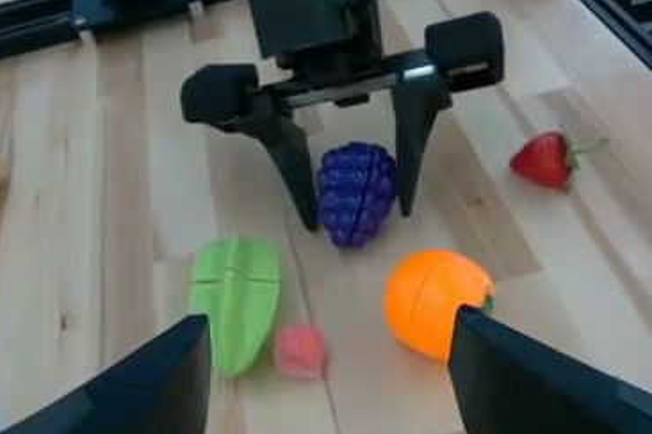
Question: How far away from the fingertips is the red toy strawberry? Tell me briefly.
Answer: That's about 11.2 inches.

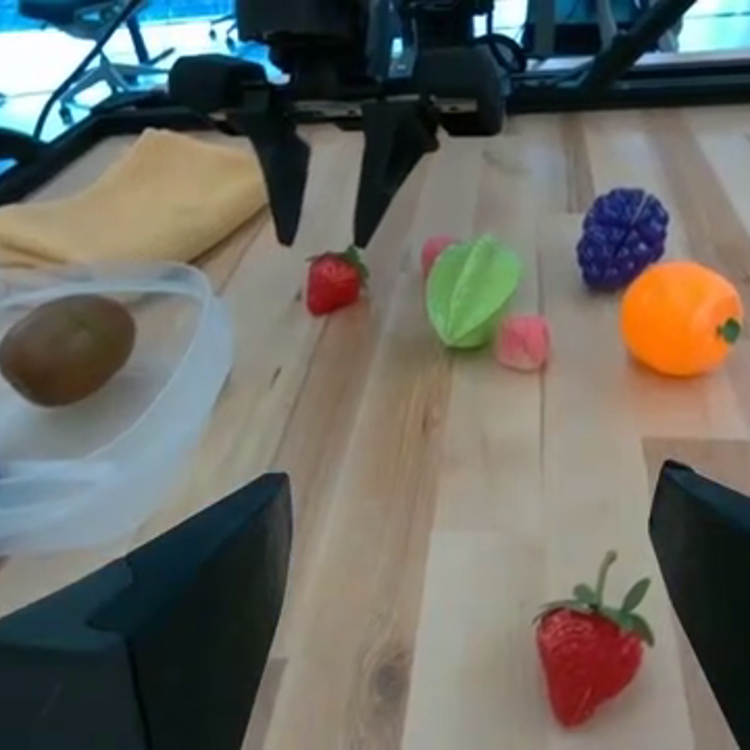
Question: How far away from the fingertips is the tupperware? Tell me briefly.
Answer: That's about 7.6 inches.

